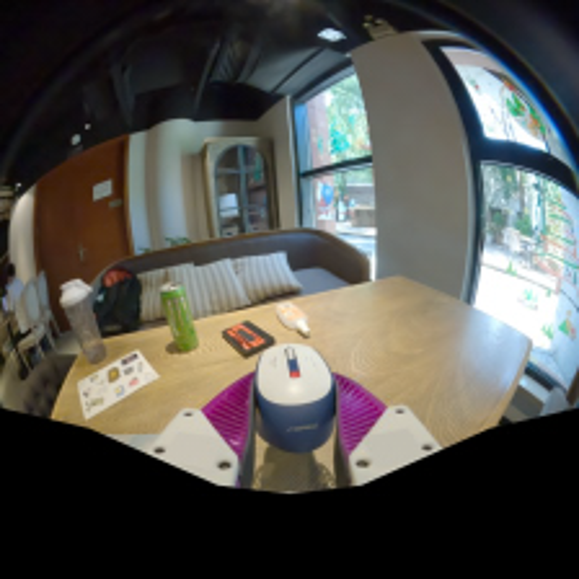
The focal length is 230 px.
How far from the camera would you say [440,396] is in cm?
27.6

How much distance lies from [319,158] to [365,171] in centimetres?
69.4

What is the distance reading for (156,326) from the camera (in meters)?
1.06

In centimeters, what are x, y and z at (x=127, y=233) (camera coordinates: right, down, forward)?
(-203.6, -69.2, 223.7)

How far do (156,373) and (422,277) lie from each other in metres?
1.35

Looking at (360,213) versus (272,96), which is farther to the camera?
(272,96)

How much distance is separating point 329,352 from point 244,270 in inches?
39.46

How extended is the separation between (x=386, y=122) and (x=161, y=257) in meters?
1.76

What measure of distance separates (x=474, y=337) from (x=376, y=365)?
0.941ft

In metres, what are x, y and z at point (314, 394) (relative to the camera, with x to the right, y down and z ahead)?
(0.014, 0.060, 0.119)

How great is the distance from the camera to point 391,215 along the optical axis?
4.242ft

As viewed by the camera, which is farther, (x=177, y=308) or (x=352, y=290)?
(x=352, y=290)

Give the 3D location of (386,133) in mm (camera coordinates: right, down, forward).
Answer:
(629, -1015, 1106)

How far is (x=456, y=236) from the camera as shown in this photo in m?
0.92

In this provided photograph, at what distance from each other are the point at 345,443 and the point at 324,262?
1515 millimetres

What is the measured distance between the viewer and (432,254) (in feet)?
3.56

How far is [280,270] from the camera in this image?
1352 mm

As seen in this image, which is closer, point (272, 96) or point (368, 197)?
point (368, 197)

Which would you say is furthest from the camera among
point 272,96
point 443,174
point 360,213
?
point 272,96

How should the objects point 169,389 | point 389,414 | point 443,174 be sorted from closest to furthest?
point 389,414
point 169,389
point 443,174

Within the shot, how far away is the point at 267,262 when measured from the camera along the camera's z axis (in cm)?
140.0

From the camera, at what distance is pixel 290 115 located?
2031mm

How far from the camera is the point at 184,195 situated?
8.051 feet
